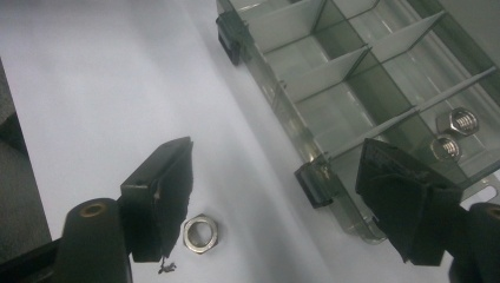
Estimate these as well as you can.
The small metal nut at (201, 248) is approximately 0.022 m in width.
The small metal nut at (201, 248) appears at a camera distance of 0.150 m.
